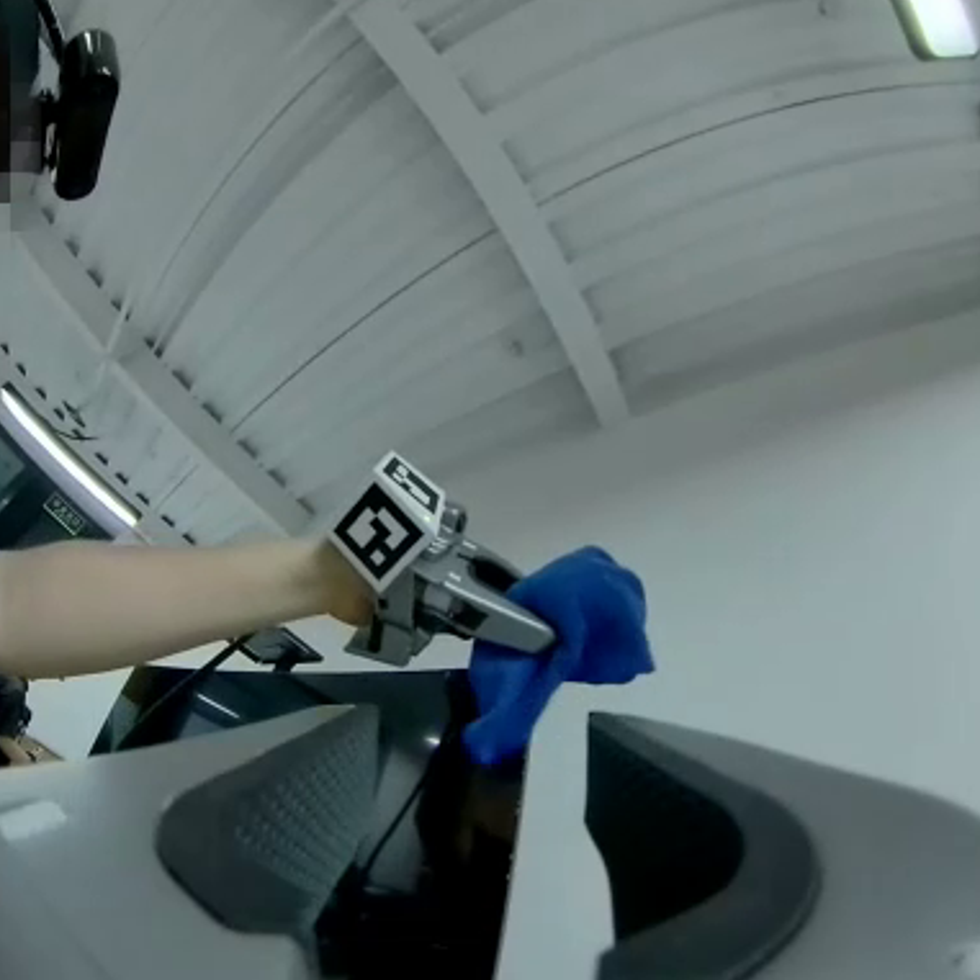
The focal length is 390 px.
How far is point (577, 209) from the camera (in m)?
0.94
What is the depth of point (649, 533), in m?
0.91
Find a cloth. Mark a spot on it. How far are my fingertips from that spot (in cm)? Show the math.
Where the fingertips would meet: at (463, 711), depth ≈ 10.7 cm
Cloth: at (567, 623), depth ≈ 27.8 cm
Ahead = object depth - fingertip depth = 27.8 - 10.7 = 17.1 cm
Right of the fingertips ≈ 6.5 cm
Down from the fingertips ≈ 1.7 cm
Total distance = sqrt(ahead^2 + right^2 + down^2) = sqrt(17.1^2 + 6.5^2 + 1.7^2) = 18.4 cm
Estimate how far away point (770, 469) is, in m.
0.81
